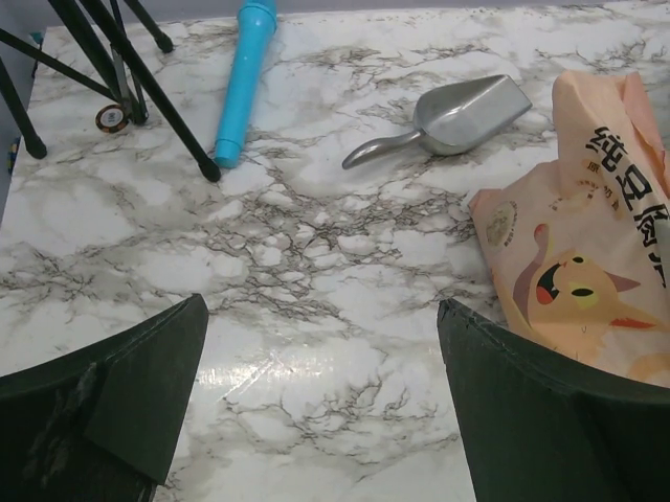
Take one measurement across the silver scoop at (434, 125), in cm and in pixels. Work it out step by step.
Real span ≈ 7.1 cm
Edges: (428, 93), (441, 155)
Span in the image = √((441 - 428)² + (155 - 93)²) = 63 px
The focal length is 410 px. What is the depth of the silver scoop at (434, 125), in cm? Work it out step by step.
Distance = focal length × real span / span in the image = 410 × 7.1 / 63 = 46.2 cm
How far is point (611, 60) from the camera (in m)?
0.53
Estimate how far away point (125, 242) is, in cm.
43.5
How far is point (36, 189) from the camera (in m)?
0.46
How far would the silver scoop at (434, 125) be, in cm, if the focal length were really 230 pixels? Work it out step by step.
Distance = focal length × real span / span in the image = 230 × 7.1 / 63 = 25.9 cm
